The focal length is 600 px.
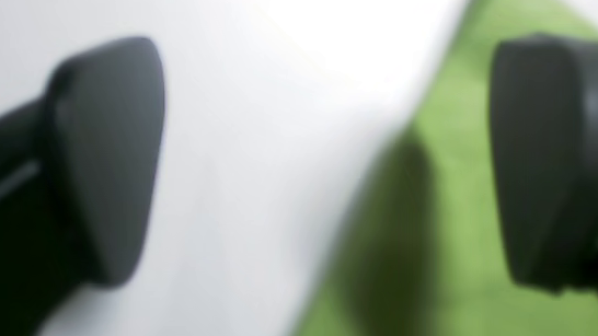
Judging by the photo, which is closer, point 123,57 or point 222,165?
point 123,57

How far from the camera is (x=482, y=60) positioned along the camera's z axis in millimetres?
162

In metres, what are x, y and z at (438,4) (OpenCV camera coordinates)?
(0.039, -0.046, 0.161)

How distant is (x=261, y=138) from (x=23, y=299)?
0.09 metres

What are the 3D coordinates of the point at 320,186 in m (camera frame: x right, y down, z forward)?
(0.006, 0.005, 0.159)

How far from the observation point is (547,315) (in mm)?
164

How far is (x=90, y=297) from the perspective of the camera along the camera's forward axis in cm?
15.5

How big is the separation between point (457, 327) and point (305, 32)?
3.53 inches

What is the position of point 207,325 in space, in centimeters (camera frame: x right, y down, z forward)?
(-2.3, 4.0, 15.7)

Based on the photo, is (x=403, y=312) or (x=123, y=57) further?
(x=403, y=312)

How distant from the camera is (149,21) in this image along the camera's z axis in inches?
6.10

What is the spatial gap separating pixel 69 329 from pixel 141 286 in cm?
2.0

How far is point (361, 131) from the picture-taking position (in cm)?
15.9

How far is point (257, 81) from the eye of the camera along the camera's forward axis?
0.16m

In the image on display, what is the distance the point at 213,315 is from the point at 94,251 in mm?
76

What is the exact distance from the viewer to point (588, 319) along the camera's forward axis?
165 millimetres

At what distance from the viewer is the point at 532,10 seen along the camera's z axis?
0.534 feet

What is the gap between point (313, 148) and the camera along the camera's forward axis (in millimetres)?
159

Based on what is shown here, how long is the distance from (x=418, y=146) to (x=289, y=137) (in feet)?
0.12
